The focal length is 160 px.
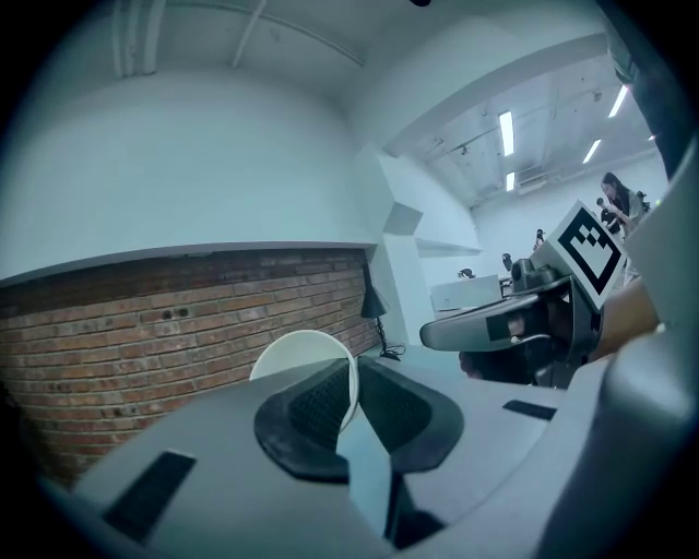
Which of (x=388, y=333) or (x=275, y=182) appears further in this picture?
(x=388, y=333)

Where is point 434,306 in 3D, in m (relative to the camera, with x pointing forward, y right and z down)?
(1.491, 0.816, 0.278)

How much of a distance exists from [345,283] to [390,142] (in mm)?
1077

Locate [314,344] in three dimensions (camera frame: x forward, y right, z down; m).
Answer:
(0.115, -0.027, 0.049)

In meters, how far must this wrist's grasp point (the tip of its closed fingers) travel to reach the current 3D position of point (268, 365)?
0.074

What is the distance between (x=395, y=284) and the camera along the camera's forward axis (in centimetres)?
101.2

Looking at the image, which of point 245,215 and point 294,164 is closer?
point 245,215

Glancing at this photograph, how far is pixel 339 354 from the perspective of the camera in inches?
4.50

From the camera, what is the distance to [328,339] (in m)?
0.115

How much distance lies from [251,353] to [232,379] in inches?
5.56

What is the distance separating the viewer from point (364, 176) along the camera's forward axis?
1.058m

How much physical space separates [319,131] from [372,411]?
148.5cm

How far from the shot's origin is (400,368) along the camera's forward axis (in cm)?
8.8

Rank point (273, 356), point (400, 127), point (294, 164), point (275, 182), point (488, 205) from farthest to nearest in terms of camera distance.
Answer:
point (488, 205) > point (400, 127) > point (294, 164) > point (275, 182) > point (273, 356)

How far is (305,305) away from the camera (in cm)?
82.1

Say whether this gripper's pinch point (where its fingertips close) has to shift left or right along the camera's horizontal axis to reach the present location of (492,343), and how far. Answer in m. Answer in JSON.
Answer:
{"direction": "right", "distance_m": 0.098}

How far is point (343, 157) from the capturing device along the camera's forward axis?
1072mm

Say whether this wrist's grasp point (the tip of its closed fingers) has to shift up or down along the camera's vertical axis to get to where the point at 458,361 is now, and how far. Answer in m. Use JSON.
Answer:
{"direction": "down", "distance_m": 0.306}

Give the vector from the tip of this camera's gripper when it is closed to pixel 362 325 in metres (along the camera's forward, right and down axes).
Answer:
(0.915, 0.068, 0.255)

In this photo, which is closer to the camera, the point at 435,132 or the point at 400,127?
the point at 400,127

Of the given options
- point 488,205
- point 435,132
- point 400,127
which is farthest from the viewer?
point 488,205

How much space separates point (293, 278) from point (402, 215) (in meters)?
0.805

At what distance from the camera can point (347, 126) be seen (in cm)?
123.0

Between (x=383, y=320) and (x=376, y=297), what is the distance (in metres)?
0.444

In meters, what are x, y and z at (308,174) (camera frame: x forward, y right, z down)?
(0.836, -0.237, -0.592)

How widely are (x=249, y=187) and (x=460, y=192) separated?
4744 millimetres

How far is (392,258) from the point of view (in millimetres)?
1045
